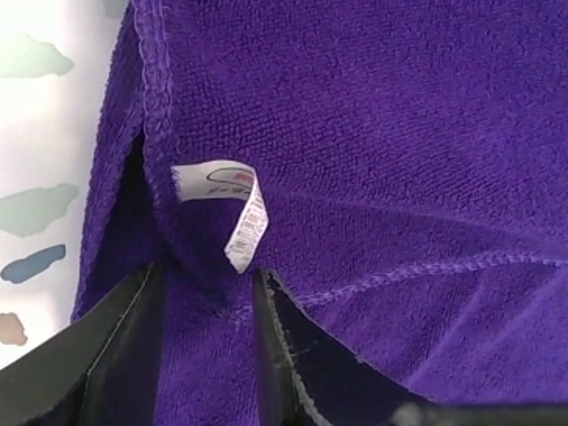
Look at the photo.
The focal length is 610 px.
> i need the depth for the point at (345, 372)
Depth: 85 millimetres.
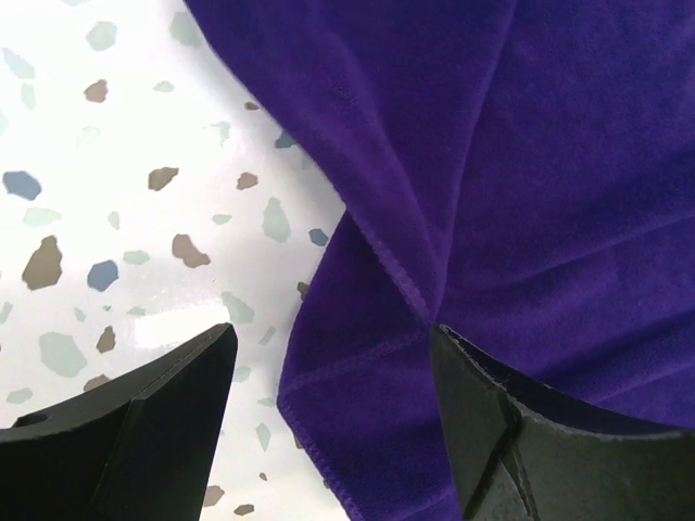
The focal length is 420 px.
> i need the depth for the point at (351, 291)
Depth: 205 millimetres.
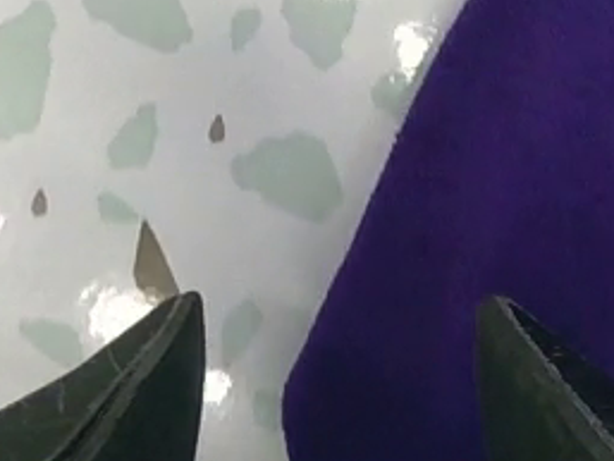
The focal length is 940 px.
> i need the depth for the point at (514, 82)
Depth: 176 millimetres.
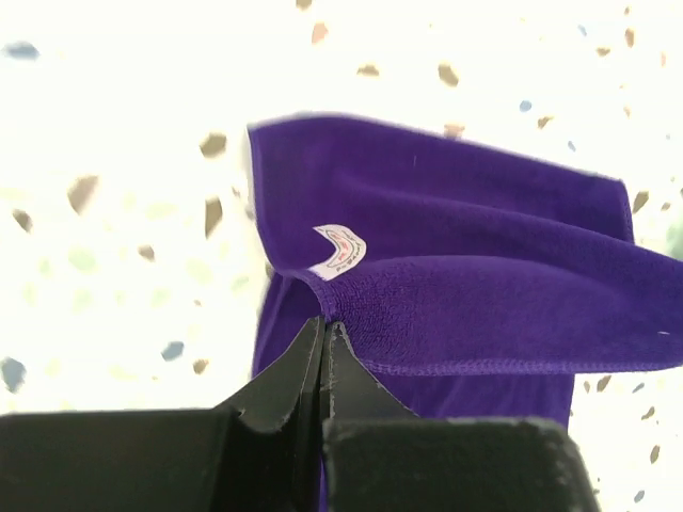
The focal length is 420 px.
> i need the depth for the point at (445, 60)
Depth: 299 millimetres.
